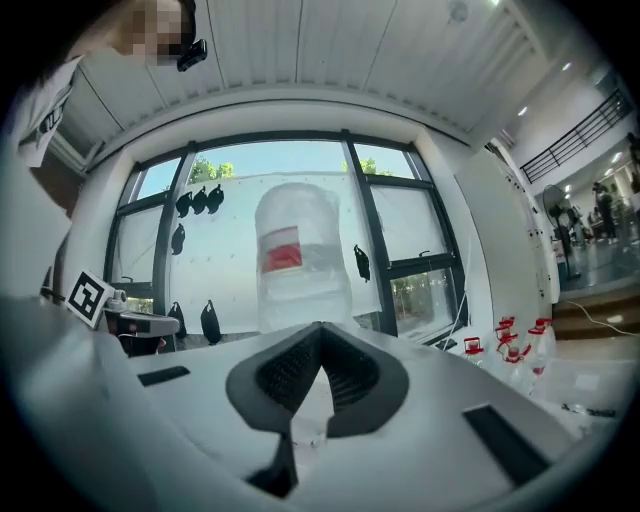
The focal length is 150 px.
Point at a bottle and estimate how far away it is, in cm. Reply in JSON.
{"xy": [297, 263], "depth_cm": 33.8}
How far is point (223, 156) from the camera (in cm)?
125.1
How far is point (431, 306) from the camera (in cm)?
118.2
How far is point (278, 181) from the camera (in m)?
1.239
